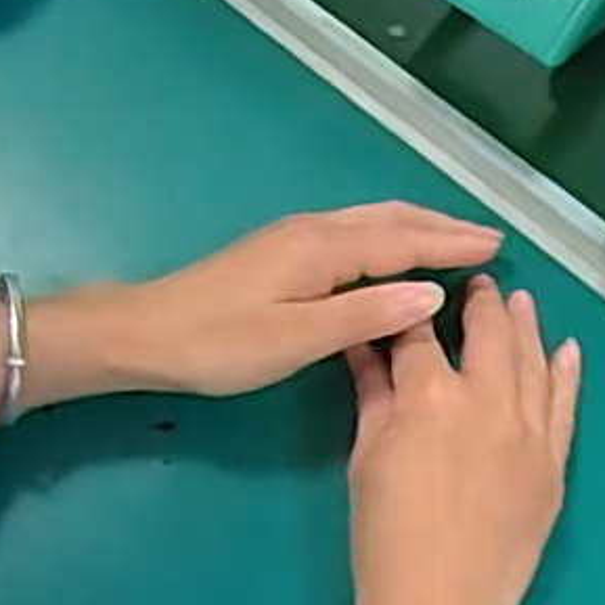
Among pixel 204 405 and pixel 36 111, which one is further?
pixel 36 111

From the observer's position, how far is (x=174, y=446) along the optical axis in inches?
20.02

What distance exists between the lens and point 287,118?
0.602 metres

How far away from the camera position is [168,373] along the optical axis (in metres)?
0.478

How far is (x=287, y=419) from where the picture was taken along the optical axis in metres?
0.512

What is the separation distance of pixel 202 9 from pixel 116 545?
277mm

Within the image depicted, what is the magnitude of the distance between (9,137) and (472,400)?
0.287 metres

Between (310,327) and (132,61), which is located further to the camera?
(132,61)

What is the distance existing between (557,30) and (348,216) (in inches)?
6.77

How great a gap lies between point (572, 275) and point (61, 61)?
0.274 m

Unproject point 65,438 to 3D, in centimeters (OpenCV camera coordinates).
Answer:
(-9.8, 5.6, 50.4)

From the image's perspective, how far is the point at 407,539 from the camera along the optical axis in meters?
0.441

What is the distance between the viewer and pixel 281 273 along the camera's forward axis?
0.478m

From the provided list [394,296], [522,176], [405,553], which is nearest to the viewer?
[405,553]

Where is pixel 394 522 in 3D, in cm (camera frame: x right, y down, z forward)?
(3.2, 7.8, 44.5)

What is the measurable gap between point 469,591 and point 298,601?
0.276 ft

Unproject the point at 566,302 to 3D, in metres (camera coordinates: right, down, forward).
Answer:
(0.117, -0.001, 0.553)

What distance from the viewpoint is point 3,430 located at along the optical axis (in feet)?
1.630

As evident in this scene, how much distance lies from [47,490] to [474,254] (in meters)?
0.204

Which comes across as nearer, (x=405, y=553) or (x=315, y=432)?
(x=405, y=553)

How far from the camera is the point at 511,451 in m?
0.454

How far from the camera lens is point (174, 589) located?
0.490 m

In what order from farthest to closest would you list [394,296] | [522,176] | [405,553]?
[522,176]
[394,296]
[405,553]
